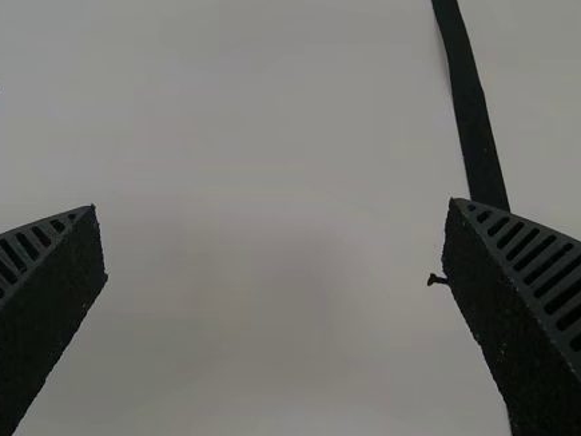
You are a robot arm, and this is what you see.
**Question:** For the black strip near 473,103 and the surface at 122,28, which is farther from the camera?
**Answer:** The surface at 122,28.

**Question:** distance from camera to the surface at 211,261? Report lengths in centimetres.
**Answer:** 31.9 cm from the camera.

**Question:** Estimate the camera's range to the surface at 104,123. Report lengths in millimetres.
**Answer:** The surface at 104,123 sits about 395 mm away.

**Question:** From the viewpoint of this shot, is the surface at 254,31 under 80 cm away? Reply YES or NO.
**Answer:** YES

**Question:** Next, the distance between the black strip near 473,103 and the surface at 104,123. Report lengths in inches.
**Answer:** Approximately 11.0 in.

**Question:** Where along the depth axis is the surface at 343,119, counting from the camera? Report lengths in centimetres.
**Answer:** The surface at 343,119 sits about 39.0 cm away.

